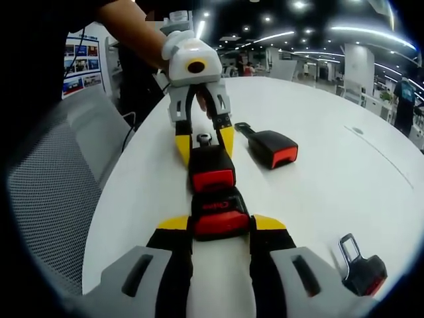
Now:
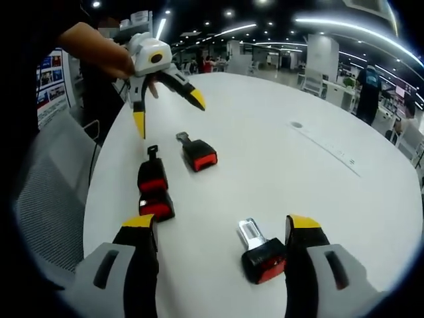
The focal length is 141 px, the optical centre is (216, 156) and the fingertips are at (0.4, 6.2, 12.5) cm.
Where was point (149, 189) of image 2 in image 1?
[211, 182]
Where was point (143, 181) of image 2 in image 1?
[199, 170]
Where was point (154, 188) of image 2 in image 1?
[218, 181]
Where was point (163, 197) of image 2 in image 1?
[232, 194]
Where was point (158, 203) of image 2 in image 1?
[228, 200]
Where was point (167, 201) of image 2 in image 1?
[239, 198]
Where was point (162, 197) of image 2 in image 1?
[231, 194]
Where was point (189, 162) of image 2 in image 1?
[259, 155]
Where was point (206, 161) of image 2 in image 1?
[285, 156]
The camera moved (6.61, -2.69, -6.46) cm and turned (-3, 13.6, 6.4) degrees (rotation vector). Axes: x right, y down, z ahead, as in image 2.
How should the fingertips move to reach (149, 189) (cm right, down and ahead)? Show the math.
Match in image 1: (211, 182)
Lens distortion: too large to triangulate
Depth by eye ≈ 19.7 cm
Right of the camera ≈ -10.5 cm
Down from the camera ≈ 5.3 cm
From the fingertips = (right, down, depth) - fingertips = (-10.5, 5.3, 19.7) - (0.4, 6.2, 12.5) = (-10.9, -0.9, 7.2) cm
Between the fingers? no
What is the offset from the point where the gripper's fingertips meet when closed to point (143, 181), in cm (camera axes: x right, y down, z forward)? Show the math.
Match in image 1: (199, 170)
Lens distortion: too large to triangulate
Depth by eye ≈ 19.9 cm
Right of the camera ≈ -11.6 cm
Down from the camera ≈ 4.0 cm
From the fingertips = (right, down, depth) - fingertips = (-11.6, 4.0, 19.9) - (0.4, 6.2, 12.5) = (-12.0, -2.2, 7.4) cm
Between the fingers? no
